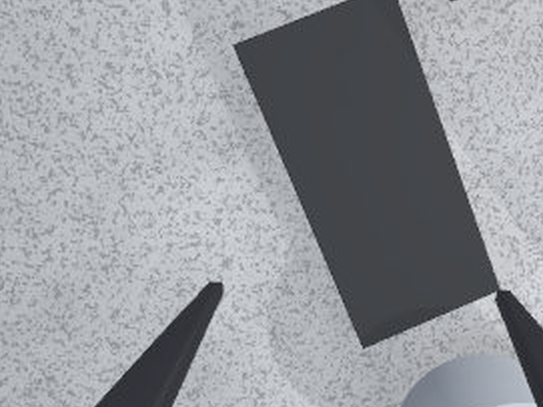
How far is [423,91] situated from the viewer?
0.180m

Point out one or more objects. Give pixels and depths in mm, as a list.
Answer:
- box (369, 163): 188 mm

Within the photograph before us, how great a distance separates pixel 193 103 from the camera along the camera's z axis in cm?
21.8

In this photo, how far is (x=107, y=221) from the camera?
0.232 metres

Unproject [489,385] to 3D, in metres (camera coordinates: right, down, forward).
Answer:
(0.116, 0.098, 0.184)

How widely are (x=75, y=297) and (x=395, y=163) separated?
188mm

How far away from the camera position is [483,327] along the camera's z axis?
8.38 inches

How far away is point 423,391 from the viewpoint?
0.210 m

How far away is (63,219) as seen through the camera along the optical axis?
234 mm

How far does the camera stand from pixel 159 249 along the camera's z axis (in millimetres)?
230

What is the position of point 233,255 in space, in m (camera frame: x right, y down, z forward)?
(-0.018, 0.030, 0.226)

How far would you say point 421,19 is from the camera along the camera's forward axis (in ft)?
0.649
